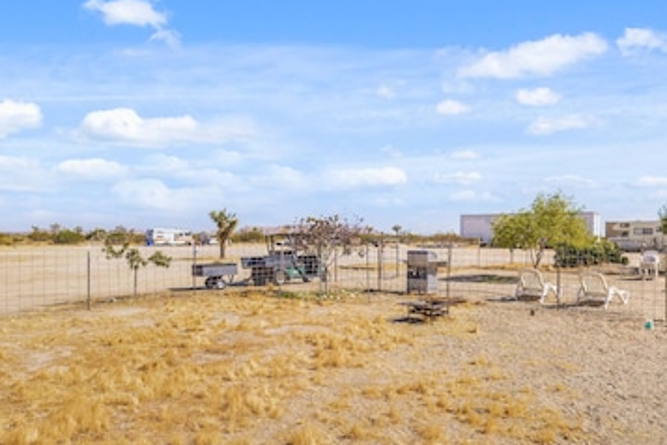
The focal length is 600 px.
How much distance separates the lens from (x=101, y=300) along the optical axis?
880 inches

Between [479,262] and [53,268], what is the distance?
29.1 meters

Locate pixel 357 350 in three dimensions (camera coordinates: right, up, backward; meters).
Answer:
(0.54, -2.74, -12.55)

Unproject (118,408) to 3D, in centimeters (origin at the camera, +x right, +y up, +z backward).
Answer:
(-320, -282, -920)

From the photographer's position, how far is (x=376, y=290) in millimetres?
24253

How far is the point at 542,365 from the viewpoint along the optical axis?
10889 mm

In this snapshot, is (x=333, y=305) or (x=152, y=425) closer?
(x=152, y=425)

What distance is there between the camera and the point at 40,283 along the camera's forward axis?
30528 millimetres

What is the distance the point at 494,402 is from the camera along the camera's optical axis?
28.3ft

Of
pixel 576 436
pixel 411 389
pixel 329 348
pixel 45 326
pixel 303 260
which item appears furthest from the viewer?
pixel 303 260

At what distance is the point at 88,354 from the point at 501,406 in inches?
343

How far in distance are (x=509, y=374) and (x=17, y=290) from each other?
23693 mm

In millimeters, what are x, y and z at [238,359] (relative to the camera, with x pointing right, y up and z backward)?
(-1870, -2778, -12060)

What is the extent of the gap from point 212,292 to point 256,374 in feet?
44.9

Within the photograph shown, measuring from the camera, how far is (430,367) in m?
11.1

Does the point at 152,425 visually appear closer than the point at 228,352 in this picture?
Yes

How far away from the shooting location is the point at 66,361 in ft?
40.0

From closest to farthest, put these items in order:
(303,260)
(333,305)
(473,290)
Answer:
(333,305), (473,290), (303,260)

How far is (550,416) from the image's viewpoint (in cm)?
796

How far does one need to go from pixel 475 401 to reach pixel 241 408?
3487mm

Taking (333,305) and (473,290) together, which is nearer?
(333,305)

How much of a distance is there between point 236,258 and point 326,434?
4337 centimetres

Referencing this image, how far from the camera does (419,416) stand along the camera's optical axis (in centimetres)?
829
